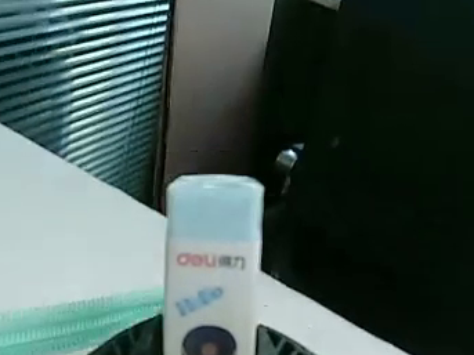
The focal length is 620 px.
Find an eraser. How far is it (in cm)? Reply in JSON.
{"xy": [213, 270], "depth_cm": 12.3}
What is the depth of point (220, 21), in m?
1.228
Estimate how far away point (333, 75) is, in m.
0.812
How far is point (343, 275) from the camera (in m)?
0.923
